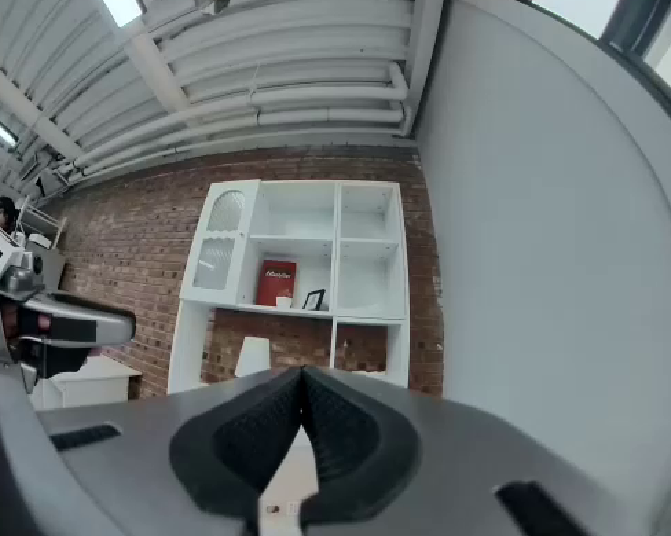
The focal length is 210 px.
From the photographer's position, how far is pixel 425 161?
4.550 feet

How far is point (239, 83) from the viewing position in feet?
4.042

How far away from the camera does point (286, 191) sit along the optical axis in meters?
1.060

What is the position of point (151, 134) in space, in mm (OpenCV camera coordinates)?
(-1649, -1264, 1263)

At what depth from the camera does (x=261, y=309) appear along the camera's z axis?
2.658 ft

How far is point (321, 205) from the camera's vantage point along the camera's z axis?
1174 mm

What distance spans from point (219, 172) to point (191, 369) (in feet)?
4.821

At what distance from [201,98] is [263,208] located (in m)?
1.367

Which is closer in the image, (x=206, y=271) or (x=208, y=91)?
(x=206, y=271)

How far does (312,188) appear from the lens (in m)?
1.045

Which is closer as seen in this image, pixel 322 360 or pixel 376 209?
pixel 322 360

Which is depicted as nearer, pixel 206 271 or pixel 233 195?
pixel 206 271

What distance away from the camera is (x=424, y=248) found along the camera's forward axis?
1.244 metres

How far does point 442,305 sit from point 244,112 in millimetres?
1862

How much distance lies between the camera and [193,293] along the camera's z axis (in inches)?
31.66

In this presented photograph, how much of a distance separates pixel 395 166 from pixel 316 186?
75.5cm

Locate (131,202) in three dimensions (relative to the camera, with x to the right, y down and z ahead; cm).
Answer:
(-194.7, -64.3, 138.6)

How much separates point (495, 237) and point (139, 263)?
2199 mm

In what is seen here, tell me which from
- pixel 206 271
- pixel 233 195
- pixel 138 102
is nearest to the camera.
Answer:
pixel 206 271

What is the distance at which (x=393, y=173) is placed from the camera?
142.2 centimetres

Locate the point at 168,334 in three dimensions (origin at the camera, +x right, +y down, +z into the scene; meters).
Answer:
(-1.057, 0.441, 1.044)

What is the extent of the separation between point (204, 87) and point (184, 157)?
26.78 inches

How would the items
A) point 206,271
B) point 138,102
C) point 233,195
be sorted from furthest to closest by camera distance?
point 138,102, point 233,195, point 206,271
